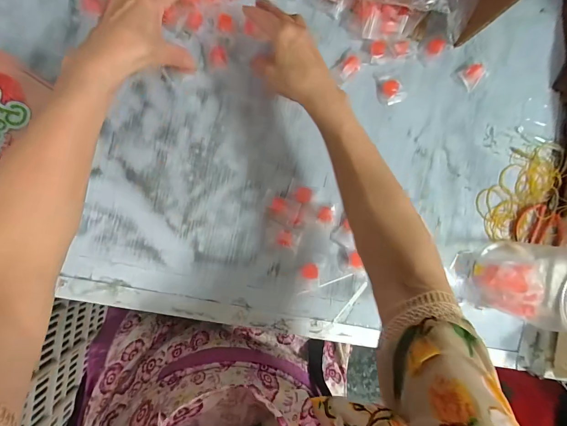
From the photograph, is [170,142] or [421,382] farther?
[170,142]

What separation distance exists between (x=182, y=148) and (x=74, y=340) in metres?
0.63

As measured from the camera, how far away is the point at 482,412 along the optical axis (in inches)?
7.45

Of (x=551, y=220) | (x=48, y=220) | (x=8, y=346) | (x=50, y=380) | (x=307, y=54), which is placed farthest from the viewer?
(x=50, y=380)

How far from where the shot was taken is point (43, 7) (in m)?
0.36

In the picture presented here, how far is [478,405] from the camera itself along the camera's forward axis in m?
0.19

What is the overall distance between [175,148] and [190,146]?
0.059 ft

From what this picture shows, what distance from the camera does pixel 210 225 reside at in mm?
380

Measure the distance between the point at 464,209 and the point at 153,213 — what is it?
1.416 ft

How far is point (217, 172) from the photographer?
15.15 inches

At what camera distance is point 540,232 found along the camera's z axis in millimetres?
441

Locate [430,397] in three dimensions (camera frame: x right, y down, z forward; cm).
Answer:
(10.4, 13.0, 20.7)

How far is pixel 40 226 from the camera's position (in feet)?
0.74

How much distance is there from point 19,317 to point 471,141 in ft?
1.79

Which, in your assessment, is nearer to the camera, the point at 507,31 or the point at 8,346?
the point at 8,346

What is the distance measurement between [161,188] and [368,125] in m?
0.30

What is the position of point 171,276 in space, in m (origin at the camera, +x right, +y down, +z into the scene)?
(-0.140, 0.080, 0.367)

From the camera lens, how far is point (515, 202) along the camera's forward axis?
439 mm

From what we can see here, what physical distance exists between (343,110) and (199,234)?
22.8 centimetres

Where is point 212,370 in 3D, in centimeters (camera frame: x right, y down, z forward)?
(-8.6, 18.8, 35.3)

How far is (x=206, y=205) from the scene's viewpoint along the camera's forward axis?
1.249 feet

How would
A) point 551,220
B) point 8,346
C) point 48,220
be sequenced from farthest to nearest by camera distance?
point 551,220
point 48,220
point 8,346

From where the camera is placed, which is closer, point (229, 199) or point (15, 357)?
point (15, 357)
